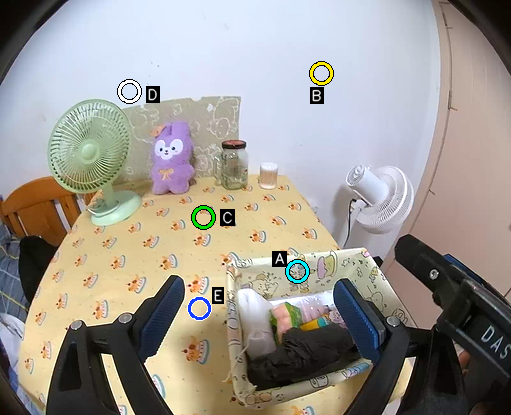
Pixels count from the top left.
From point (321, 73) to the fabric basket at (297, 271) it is 67 centimetres.
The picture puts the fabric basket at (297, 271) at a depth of 24 centimetres.
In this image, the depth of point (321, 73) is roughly 52 centimetres.
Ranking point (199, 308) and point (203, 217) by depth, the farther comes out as point (203, 217).
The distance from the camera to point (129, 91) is 42 centimetres.
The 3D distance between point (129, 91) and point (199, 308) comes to 65 centimetres.
